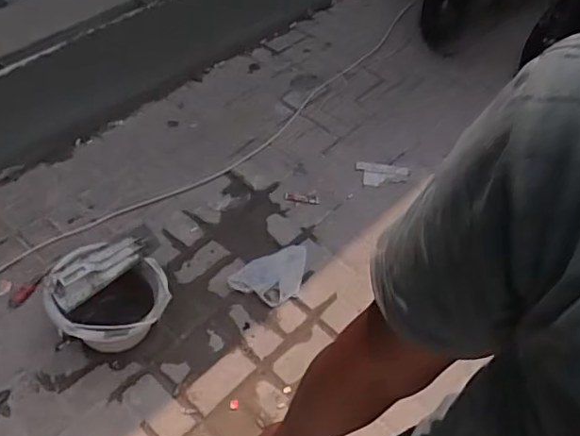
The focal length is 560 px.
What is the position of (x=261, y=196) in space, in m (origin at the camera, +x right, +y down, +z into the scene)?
(-0.095, -0.071, 1.868)

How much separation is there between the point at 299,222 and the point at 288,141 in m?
0.35

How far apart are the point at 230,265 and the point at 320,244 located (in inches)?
11.50

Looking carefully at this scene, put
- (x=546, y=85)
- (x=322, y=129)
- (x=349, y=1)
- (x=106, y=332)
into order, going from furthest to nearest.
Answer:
1. (x=349, y=1)
2. (x=322, y=129)
3. (x=106, y=332)
4. (x=546, y=85)

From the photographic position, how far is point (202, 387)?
1.48 meters

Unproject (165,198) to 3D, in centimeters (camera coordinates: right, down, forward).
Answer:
(-41.7, -6.5, 186.7)

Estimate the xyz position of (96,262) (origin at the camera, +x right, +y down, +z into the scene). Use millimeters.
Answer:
(-494, 115, 1424)

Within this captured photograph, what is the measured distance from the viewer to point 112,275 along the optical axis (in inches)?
57.21

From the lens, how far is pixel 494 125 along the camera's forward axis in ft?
0.85

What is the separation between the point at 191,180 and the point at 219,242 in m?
0.29

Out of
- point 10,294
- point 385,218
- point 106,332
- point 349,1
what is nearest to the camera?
point 106,332

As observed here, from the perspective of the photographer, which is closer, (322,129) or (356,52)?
(322,129)

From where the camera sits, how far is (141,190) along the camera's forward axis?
197.8cm

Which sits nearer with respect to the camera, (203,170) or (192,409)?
(192,409)

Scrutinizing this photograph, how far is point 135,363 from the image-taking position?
1.49 m

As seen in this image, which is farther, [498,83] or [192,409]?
[498,83]

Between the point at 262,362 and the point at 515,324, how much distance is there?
1320 mm

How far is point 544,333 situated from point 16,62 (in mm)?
2354

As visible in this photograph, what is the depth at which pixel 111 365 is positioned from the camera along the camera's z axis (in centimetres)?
148.7

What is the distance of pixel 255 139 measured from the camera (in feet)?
6.55

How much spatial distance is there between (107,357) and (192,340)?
228 millimetres

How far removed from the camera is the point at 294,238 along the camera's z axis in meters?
1.77

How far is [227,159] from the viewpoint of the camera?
197.3 centimetres
